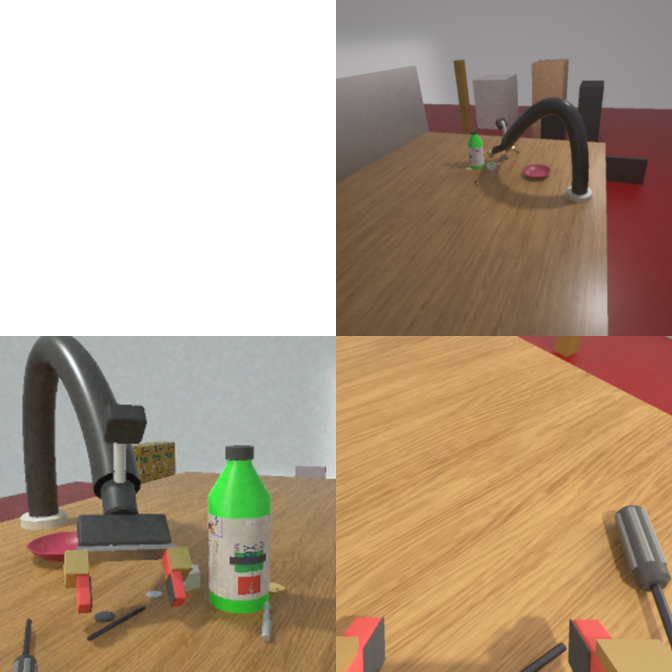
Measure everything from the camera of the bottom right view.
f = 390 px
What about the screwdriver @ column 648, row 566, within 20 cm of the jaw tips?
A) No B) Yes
B
